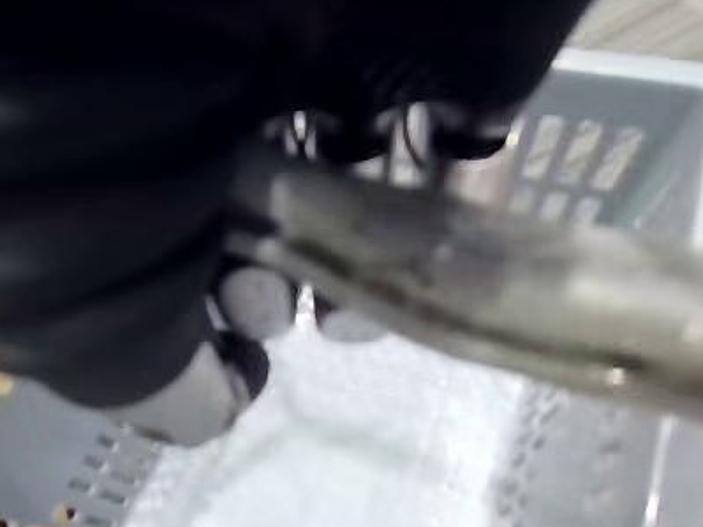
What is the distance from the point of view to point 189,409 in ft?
0.287

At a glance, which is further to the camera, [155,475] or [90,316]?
[155,475]

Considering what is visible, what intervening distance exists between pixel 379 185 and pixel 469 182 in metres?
0.036

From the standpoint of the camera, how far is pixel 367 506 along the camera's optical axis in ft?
1.031

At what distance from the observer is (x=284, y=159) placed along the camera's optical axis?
8.1cm

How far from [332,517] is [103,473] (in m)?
0.141

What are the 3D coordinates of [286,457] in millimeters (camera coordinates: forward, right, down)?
(330, -41, 125)

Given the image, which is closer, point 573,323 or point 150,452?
point 573,323

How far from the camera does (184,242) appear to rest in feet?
0.212

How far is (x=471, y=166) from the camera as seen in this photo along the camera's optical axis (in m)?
0.108

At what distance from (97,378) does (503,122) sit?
0.249 feet

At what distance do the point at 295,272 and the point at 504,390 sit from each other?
0.932 ft

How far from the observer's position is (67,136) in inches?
1.85

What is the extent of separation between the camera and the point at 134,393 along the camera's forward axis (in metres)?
0.076

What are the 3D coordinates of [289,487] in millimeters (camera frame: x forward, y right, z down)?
(320, -38, 141)

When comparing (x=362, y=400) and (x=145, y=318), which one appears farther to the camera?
(x=362, y=400)

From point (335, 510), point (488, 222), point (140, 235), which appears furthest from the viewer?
point (335, 510)

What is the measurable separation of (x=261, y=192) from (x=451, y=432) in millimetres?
287

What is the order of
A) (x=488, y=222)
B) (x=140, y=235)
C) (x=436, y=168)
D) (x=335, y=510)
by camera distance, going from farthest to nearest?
(x=335, y=510), (x=436, y=168), (x=488, y=222), (x=140, y=235)

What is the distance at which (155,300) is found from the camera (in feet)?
0.213

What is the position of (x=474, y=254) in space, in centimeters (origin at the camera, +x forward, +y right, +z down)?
(7.5, 1.6, -0.1)

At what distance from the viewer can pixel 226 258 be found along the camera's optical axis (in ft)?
0.293

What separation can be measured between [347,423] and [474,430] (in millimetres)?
77
